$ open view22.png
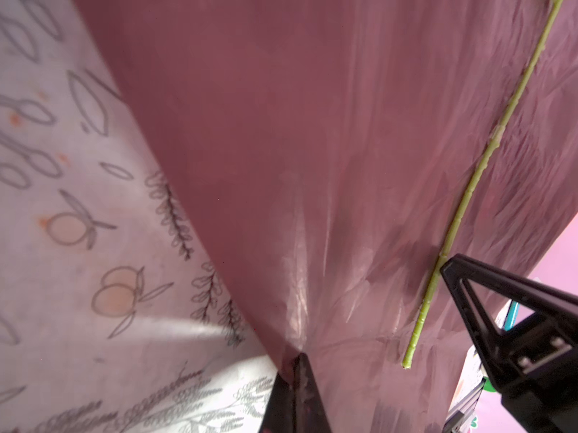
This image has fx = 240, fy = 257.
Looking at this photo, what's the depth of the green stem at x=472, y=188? Roughly 17.2 cm.
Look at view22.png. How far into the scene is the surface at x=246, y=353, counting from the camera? Roughly 9.5 cm.
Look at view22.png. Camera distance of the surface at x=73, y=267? Roughly 5.8 cm.
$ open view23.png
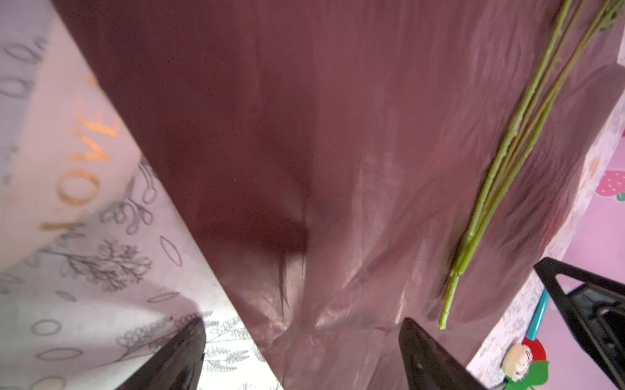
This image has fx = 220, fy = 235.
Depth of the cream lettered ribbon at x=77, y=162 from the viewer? Roughly 6.5 cm.
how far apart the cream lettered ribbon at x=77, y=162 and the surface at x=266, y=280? Roughly 8.2 cm.
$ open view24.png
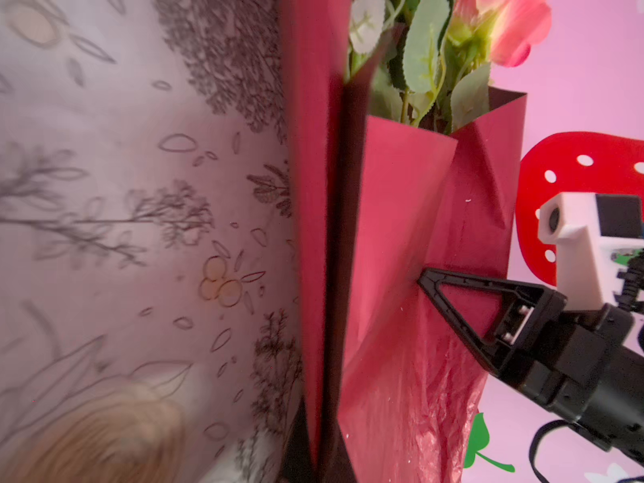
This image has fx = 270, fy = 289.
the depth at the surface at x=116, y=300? Roughly 6.3 cm.
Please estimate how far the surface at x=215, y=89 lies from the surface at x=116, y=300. Roughly 6.4 cm.
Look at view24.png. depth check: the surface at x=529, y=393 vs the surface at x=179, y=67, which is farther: The surface at x=529, y=393.
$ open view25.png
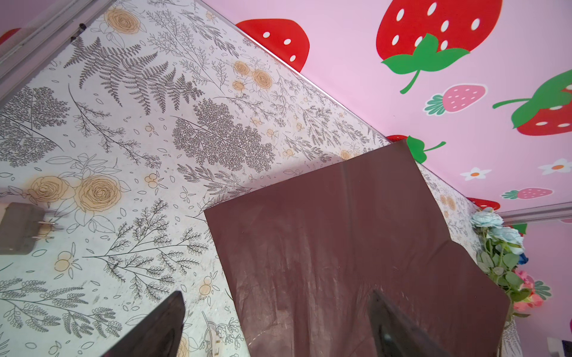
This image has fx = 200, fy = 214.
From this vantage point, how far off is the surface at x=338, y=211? Roughly 36.7 cm.
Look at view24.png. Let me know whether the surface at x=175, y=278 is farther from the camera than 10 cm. No.
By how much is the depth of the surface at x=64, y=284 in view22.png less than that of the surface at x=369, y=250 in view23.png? 8.7 cm.
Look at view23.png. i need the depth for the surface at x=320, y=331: Roughly 14.2 cm.
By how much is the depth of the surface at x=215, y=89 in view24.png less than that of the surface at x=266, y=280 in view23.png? 2.4 cm.
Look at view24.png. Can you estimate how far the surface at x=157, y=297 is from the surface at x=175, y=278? Roughly 0.6 cm.
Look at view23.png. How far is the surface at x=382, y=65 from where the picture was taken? Roughly 10.8 cm.
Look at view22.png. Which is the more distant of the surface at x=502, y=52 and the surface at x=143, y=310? The surface at x=502, y=52.
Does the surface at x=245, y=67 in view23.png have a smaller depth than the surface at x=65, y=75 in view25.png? Yes.
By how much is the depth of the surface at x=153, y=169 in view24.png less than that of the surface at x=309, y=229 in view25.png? 26.1 cm.
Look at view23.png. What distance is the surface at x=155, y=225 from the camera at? Roughly 8.0 cm.
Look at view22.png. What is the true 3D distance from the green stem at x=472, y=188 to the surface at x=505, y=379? Roughly 11.7 cm.
